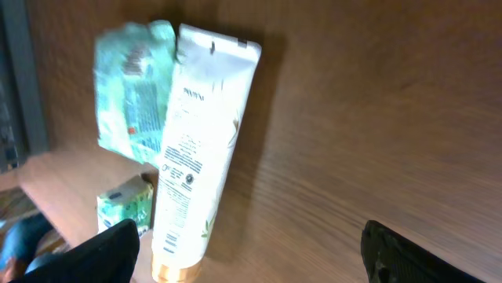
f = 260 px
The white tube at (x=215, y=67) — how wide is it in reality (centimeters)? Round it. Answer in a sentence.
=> The true width of the white tube at (x=215, y=67) is 5 centimeters.
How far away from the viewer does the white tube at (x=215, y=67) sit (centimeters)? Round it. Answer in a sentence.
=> From the viewpoint of this photo, the white tube at (x=215, y=67) is 16 centimeters away.
